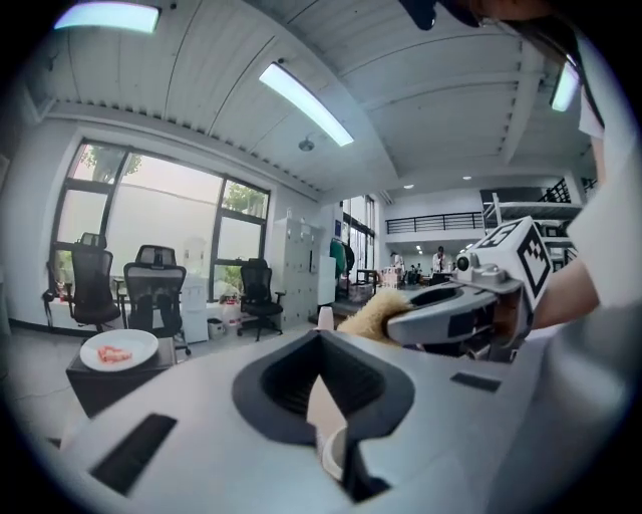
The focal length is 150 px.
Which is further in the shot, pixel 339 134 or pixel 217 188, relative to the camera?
pixel 217 188

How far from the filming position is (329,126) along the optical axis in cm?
129.0

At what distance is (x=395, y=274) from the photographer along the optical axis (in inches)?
178.06

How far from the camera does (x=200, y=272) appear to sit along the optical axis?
5.303ft

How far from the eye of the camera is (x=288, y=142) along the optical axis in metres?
1.929

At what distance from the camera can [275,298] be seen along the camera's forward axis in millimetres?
2344

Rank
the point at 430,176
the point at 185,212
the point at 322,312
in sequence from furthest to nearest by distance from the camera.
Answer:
the point at 430,176 → the point at 185,212 → the point at 322,312

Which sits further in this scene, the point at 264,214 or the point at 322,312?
the point at 264,214

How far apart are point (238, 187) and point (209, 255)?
51.92 inches

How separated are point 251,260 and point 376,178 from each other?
2.743m

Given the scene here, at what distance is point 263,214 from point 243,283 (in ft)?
4.733

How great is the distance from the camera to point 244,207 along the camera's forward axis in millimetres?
2552

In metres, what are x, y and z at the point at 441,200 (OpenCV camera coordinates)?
(3.546, -1.611, 3.466)

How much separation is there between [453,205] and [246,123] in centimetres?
505.1

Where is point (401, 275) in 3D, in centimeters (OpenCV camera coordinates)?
(269.9, 61.5, 448.2)

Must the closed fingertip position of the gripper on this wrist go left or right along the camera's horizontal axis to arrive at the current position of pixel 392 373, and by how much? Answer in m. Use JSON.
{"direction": "right", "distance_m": 0.023}

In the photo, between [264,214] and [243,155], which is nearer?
[243,155]

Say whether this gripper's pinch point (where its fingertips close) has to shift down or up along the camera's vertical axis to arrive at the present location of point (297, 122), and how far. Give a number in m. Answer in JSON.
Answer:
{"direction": "up", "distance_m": 1.784}

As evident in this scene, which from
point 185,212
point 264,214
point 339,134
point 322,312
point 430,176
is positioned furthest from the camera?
point 264,214

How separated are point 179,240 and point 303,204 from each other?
2455 mm

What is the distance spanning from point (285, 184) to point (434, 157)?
2.716 meters

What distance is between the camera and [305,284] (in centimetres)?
269.0

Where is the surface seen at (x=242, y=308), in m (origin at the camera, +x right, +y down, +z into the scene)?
(-1.045, 0.723, 1.905)

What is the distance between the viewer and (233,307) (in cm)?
191.4

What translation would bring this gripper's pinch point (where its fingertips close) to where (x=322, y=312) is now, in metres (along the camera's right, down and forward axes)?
(0.009, 0.151, 0.419)

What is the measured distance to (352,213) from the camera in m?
4.508

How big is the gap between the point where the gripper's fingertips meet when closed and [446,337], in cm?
9.9
